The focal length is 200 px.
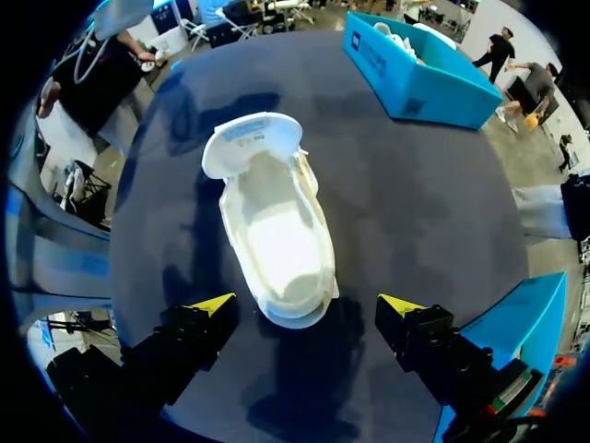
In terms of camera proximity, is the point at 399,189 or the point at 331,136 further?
the point at 331,136

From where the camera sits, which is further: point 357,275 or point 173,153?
point 173,153

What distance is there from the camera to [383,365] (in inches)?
8.35

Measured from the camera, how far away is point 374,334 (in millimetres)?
226

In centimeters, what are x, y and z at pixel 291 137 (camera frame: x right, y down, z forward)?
(-1.2, -6.8, 13.6)

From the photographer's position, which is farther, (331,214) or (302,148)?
(302,148)

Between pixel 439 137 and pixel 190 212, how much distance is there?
0.497 meters

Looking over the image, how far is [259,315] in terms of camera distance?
235 mm

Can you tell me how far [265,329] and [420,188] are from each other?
31.9 cm

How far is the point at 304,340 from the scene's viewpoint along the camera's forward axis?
0.744ft

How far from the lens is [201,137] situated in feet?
1.025

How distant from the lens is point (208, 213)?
271 millimetres

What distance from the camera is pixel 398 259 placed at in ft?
0.823

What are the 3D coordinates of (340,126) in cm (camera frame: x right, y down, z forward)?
(5.8, -17.7, 30.9)

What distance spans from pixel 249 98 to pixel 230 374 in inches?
20.11

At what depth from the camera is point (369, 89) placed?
13.44 inches

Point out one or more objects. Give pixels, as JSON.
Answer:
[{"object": "white shoe", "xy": [277, 231]}]

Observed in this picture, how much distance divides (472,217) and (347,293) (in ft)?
0.903
